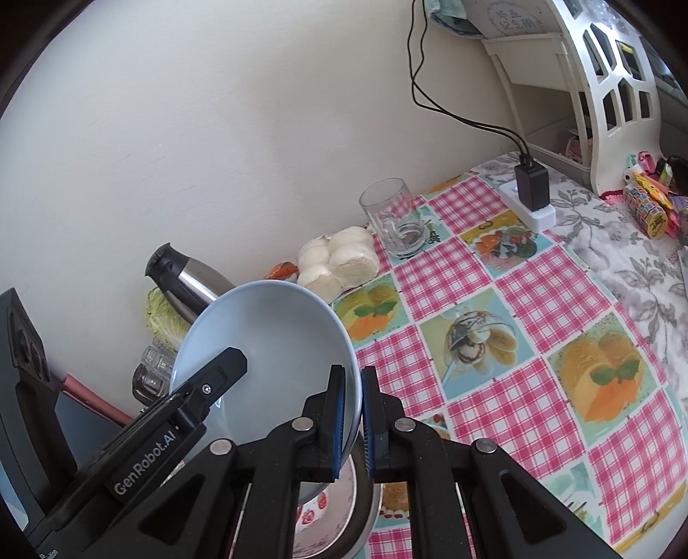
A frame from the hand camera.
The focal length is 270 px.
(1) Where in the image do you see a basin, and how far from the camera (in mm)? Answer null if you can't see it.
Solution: (366, 495), 195 mm
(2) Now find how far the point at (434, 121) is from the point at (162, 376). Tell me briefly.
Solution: About 932 mm.
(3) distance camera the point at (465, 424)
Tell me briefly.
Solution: About 241 mm.
